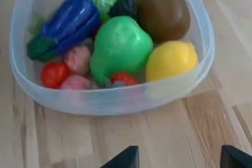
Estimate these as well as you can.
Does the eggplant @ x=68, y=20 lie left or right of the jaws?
left
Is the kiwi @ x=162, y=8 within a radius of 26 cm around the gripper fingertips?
yes
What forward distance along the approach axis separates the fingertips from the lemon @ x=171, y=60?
11.1 cm
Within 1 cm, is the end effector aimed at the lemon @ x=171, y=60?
no
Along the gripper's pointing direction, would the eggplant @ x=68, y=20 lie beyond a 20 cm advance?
no
